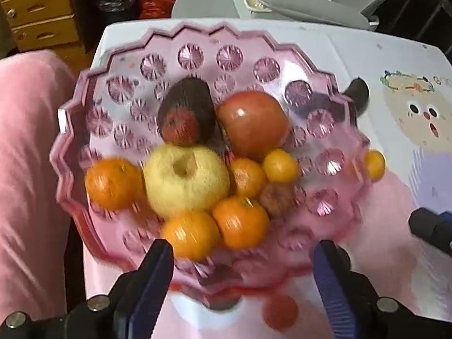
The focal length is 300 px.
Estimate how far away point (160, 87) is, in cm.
30.3
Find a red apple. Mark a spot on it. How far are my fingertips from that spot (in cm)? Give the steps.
Where the fingertips would meet: at (239, 249), depth ≈ 13.1 cm
Red apple: at (253, 124), depth ≈ 26.0 cm
Ahead = object depth − fingertip depth = 26.0 − 13.1 = 12.9 cm
Right of the fingertips ≈ 1.3 cm
Down from the fingertips ≈ -7.6 cm
Distance = √(ahead² + right² + down²) = √(12.9² + 1.3² + (-7.6)²) = 15.0 cm
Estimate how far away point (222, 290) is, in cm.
18.6
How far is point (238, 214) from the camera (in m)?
0.220
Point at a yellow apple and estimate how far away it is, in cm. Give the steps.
Pixel: (187, 179)
Edges: (145, 187), (227, 168)
Span in the image = √((227 − 145)² + (187 − 168)²) = 84 px
Real span ≈ 6.8 cm
Depth = focal length × real span ÷ span in the image = 300 × 6.8 ÷ 84 = 24.3 cm
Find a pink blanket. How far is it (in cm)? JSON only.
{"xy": [9, 153], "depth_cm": 40.4}
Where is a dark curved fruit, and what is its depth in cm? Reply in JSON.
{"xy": [357, 92], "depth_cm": 35.8}
